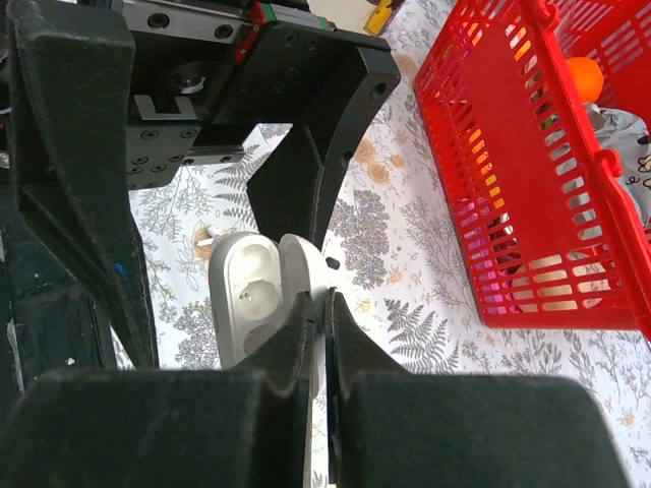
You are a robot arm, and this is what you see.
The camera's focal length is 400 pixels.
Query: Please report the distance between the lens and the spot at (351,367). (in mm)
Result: around 78 mm
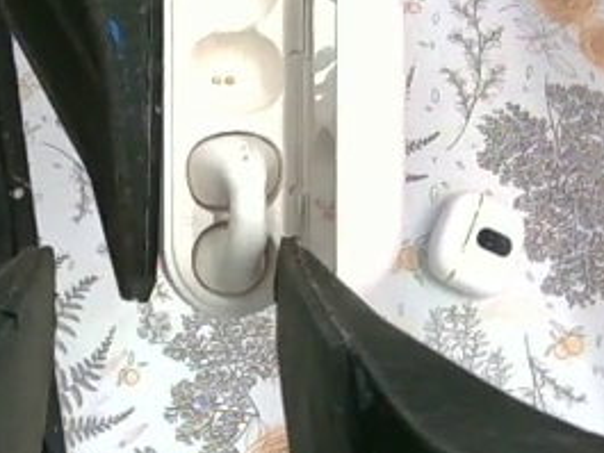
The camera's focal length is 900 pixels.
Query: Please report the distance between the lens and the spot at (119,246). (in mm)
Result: around 162 mm
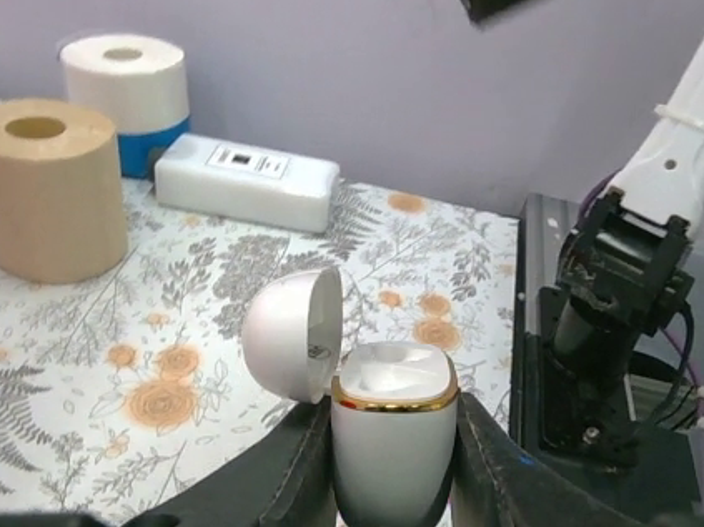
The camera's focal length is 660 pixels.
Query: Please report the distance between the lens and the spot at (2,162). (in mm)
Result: around 470 mm
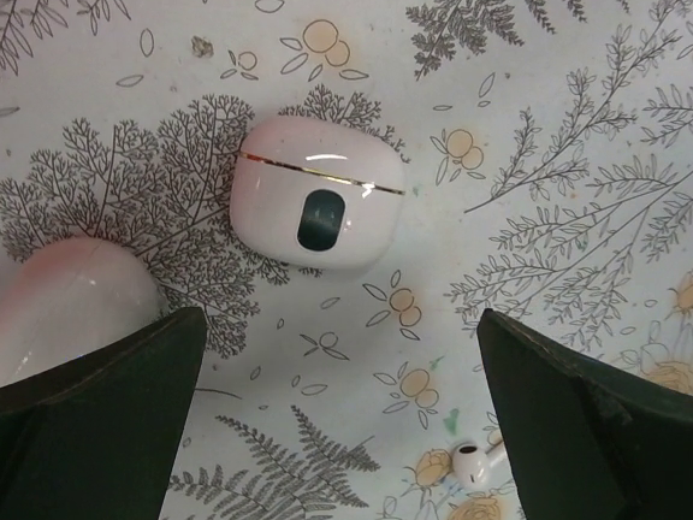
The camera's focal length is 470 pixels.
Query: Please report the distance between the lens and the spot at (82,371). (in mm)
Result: around 93 mm
